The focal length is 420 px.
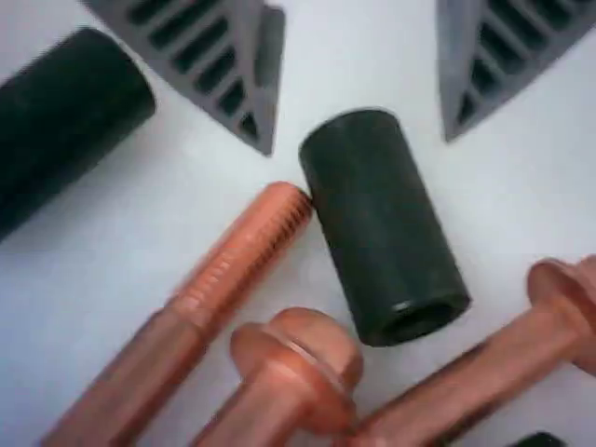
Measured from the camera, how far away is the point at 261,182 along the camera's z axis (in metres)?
0.167

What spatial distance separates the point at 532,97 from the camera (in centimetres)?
14.5

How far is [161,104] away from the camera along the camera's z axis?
159 millimetres

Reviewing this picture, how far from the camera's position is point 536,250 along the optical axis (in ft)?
0.547

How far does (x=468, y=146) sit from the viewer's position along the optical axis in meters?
0.155
